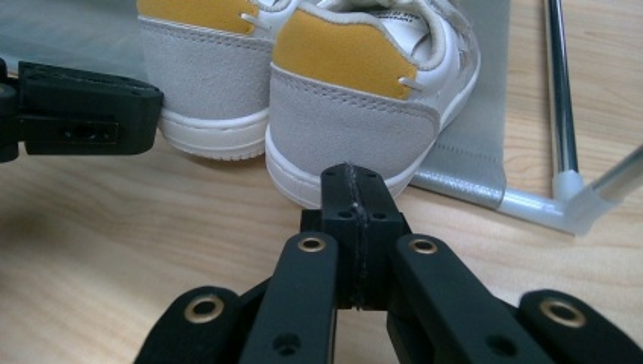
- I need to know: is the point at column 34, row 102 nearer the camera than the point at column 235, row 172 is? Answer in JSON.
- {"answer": true}
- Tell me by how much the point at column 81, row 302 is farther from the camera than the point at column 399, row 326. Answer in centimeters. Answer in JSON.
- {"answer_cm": 5.4}
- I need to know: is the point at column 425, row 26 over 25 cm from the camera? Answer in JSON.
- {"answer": false}
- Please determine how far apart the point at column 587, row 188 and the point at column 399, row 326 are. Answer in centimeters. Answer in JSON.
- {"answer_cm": 10.4}
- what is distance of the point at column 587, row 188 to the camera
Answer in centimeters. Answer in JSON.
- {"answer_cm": 12.4}
